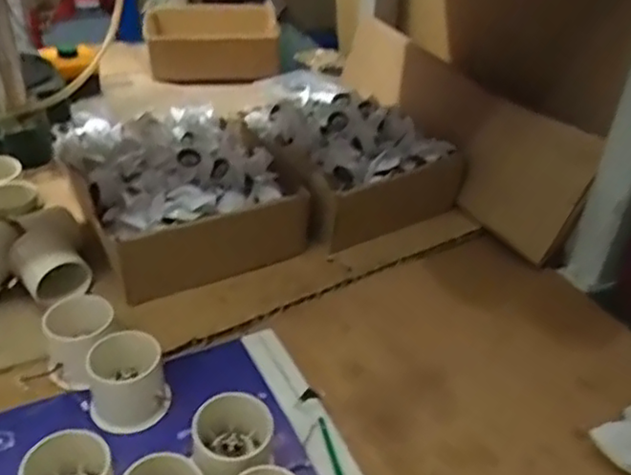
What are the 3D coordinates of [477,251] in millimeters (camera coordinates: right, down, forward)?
(161, 14, 648)

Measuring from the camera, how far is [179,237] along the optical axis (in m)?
0.638

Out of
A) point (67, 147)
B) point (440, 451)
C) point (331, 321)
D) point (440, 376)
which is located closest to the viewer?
point (440, 451)

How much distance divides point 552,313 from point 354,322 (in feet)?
0.587

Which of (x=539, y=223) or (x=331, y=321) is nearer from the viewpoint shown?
(x=331, y=321)

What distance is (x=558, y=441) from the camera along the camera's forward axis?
49.0 centimetres

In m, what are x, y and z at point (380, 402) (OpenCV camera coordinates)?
(0.050, 0.127, 0.502)

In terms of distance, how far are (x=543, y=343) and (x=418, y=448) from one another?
0.175 m

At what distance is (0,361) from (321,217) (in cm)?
30.0

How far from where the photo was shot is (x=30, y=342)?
533mm

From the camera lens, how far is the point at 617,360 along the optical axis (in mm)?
570

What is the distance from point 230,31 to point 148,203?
62.0 centimetres

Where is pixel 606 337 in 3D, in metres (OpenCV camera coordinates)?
(0.259, 0.089, 0.580)

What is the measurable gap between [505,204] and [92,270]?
0.456m

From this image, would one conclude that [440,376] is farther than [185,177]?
No

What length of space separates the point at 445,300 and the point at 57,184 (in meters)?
0.445

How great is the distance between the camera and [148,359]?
47.6 centimetres

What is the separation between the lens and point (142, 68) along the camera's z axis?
103.5 centimetres

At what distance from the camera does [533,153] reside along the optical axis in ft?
2.219

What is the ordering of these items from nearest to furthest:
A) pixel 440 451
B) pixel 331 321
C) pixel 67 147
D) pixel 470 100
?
pixel 440 451, pixel 331 321, pixel 67 147, pixel 470 100

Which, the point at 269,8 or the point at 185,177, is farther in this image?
the point at 269,8

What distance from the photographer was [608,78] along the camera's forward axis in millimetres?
633

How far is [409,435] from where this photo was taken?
47.7 centimetres
